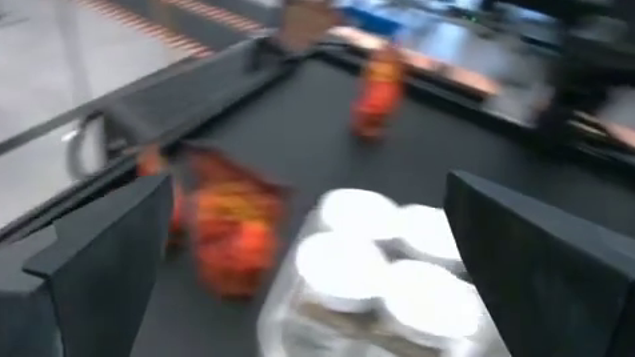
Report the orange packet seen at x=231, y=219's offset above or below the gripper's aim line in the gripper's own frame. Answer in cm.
down: 11.5 centimeters
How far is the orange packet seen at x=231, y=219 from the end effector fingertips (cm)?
20.8 centimeters
